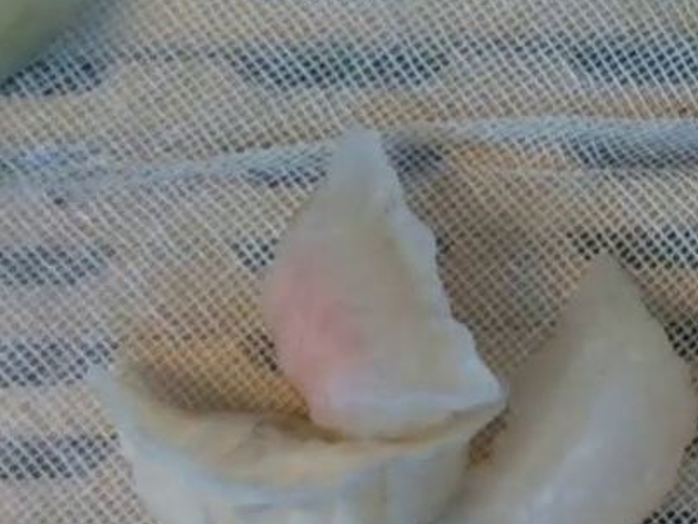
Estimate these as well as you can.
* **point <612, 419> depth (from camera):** 211 mm
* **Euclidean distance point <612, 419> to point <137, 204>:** 76 mm
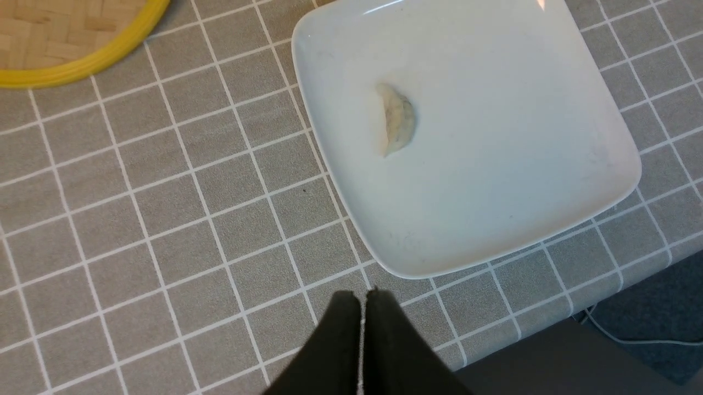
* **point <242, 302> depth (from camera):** 371 mm
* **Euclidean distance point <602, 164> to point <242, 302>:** 306 mm
